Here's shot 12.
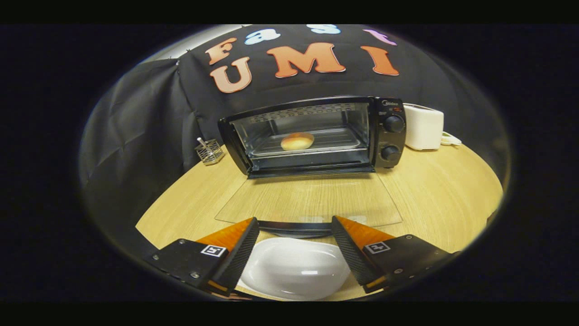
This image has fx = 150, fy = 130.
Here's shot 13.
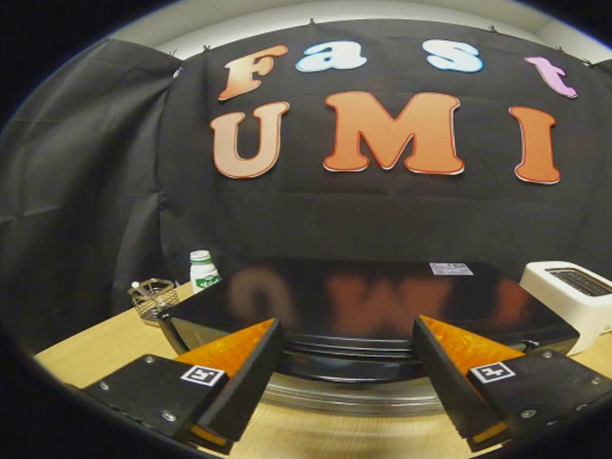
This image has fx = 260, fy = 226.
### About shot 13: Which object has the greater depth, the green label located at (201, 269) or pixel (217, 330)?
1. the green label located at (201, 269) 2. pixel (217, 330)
1

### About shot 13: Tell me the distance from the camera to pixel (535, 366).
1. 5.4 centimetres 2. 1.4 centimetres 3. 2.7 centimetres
1

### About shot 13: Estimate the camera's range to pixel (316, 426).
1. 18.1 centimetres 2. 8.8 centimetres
1

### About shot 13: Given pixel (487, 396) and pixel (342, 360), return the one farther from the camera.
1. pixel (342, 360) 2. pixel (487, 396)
1

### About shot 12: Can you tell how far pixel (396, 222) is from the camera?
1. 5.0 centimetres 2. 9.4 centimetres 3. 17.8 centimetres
3

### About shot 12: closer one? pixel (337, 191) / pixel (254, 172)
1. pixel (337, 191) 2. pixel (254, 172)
1

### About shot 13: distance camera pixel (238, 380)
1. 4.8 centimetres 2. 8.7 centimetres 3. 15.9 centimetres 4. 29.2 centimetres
2

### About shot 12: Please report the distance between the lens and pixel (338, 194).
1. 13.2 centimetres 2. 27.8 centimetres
2

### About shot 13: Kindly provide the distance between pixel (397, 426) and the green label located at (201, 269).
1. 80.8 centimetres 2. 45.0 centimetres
2

